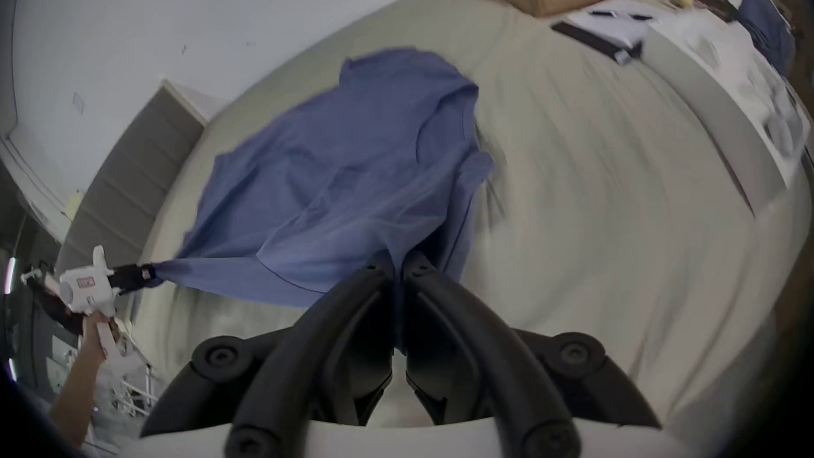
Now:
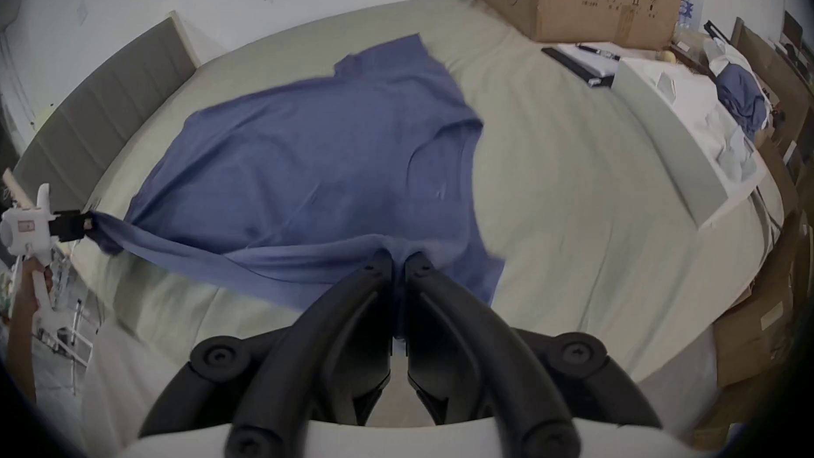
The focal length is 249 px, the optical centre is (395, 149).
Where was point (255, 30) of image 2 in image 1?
[249, 76]
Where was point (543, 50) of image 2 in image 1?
[553, 27]
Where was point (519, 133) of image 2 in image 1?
[555, 155]
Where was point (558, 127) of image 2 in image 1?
[597, 133]
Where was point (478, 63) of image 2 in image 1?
[486, 65]
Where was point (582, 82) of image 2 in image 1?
[609, 60]
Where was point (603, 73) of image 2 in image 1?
[629, 43]
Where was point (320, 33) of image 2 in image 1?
[311, 65]
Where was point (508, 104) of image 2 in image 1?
[534, 116]
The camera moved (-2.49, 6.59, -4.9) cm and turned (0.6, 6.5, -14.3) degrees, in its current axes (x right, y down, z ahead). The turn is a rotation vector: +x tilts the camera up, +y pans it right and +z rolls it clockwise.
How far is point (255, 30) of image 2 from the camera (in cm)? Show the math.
In image 1: (249, 76)
Lens distortion: too large to triangulate
Depth: about 102.5 cm
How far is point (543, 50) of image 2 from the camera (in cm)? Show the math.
In image 1: (553, 27)
Lens distortion: too large to triangulate
Depth: about 43.8 cm
